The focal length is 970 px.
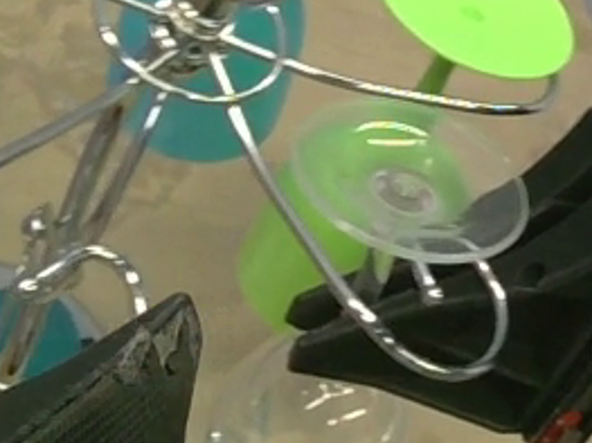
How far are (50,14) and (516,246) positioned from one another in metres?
0.47

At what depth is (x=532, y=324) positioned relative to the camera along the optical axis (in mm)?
287

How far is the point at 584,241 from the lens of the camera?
0.27 m

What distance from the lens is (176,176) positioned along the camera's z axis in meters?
0.66

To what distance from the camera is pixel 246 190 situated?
676 mm

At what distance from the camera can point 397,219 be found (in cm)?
27.2

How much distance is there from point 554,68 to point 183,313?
0.23 metres

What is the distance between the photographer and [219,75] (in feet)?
0.94

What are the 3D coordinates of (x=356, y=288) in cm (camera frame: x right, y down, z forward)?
(1.9, 2.0, 29.9)

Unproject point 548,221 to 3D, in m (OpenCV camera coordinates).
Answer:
(0.077, 0.000, 0.289)

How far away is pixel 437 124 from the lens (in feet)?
0.96

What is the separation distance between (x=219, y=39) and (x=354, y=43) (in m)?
0.53

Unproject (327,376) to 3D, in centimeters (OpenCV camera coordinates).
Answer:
(1.1, 4.8, 31.2)

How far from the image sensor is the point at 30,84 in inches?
25.40

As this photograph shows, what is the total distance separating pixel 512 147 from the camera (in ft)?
2.69
